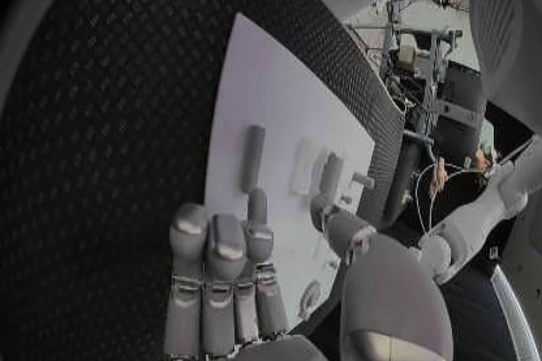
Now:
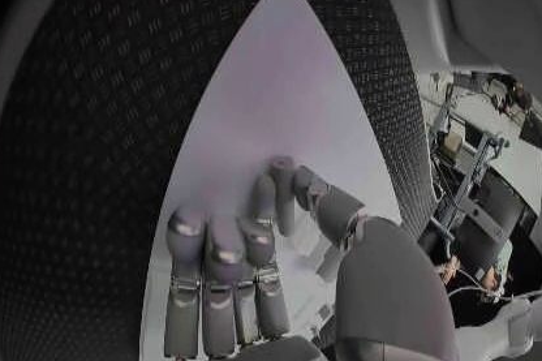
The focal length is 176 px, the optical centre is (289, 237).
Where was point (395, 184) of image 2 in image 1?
[361, 119]
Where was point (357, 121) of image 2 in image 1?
[315, 88]
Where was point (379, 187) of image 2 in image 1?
[347, 125]
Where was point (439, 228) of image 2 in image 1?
[418, 138]
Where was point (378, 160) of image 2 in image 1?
[339, 107]
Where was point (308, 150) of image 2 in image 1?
[290, 124]
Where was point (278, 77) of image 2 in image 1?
[260, 88]
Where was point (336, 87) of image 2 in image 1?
[295, 74]
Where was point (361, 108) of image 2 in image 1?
[315, 78]
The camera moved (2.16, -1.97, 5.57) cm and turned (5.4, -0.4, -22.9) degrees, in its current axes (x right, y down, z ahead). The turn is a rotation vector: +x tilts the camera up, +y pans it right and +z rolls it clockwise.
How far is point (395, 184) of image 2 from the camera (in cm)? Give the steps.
Same point in image 1: (361, 119)
Lens distortion: too large to triangulate
Depth ≈ 23.4 cm
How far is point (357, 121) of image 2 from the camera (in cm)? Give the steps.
Same point in image 1: (315, 88)
Lens distortion: too large to triangulate
Depth ≈ 13.2 cm
